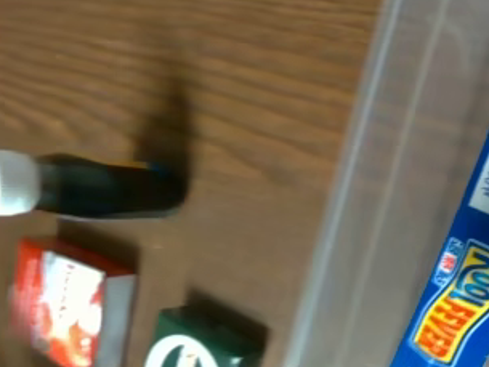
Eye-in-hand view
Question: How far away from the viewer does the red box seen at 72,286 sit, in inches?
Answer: The depth is 12.6 in.

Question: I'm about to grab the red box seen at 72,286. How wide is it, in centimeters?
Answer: 8.2 cm, roughly.

